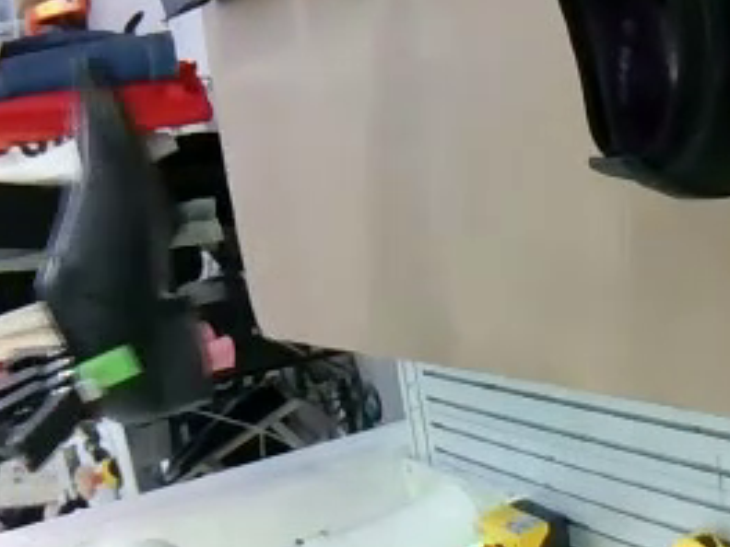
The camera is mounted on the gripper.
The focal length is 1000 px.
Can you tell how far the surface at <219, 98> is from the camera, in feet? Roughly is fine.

4 ft.

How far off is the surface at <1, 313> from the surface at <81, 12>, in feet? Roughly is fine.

15 ft.

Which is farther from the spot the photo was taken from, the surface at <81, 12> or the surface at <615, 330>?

The surface at <81, 12>.

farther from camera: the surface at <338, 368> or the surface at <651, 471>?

The surface at <338, 368>.

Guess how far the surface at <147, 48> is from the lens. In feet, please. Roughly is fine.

6 ft.

